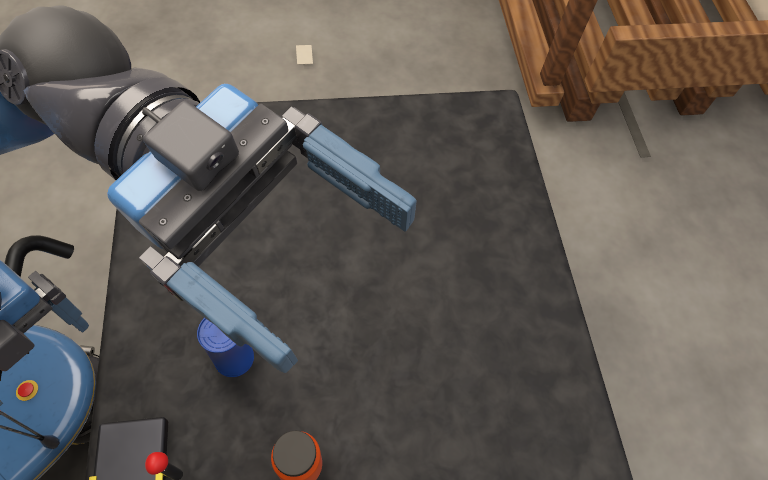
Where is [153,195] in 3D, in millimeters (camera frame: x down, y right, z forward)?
(-24, -122, 312)

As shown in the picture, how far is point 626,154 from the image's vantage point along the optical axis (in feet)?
7.028

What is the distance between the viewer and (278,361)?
11.42 inches

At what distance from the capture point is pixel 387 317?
103.6 cm

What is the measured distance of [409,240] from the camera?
1114 mm

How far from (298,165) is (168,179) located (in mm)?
876

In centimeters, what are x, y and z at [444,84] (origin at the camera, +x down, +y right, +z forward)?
(-59.6, 23.2, 225.7)

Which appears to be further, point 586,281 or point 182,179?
point 586,281

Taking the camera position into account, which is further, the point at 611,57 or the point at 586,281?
the point at 586,281

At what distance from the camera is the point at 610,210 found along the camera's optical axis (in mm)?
2019

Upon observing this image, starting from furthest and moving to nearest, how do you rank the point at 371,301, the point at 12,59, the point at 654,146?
the point at 654,146 → the point at 371,301 → the point at 12,59

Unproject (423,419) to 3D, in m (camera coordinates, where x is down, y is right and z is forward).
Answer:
(0.291, 0.064, 0.955)

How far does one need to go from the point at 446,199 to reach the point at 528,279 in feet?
0.731

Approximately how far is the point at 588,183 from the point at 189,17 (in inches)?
65.79

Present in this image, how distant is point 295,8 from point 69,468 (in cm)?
183.4

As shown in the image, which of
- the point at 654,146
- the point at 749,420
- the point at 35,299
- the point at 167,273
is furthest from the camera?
the point at 654,146

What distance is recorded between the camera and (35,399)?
4.425ft

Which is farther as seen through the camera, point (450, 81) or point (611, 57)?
point (450, 81)

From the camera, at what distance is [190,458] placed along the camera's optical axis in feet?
2.972

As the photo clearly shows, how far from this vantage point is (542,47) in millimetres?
2100

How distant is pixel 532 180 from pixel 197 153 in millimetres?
986

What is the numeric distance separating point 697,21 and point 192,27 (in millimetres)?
1939

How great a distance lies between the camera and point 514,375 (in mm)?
999
